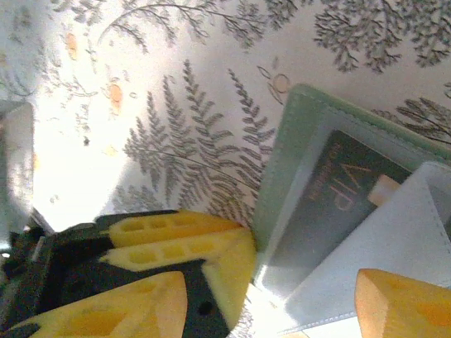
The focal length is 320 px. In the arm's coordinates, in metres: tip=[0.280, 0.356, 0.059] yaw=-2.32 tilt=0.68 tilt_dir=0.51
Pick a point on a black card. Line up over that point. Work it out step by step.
Black card: pixel (353, 179)
Where the gripper would land: (329, 237)
Error right in the image ≈ 0.009 m
Error up in the image ≈ 0.024 m
Image right, in the arm's axes = (cos(yaw), sin(yaw)) = (cos(-2.32), sin(-2.32)) = (-0.681, -0.732)
Image up, in the arm's axes = (-sin(yaw), cos(yaw)) = (0.732, -0.681)
Move = error right · image right + error up · image up = 0.009 · (-0.681, -0.732) + 0.024 · (0.732, -0.681) = (0.011, -0.023) m
New position = tip + move = (0.280, 0.356) + (0.011, -0.023) = (0.291, 0.333) m
Length of the move = √(0.011² + (-0.023)²) = 0.025 m
Lined up already (within 0.02 m)? 0.025 ≥ 0.02, so no
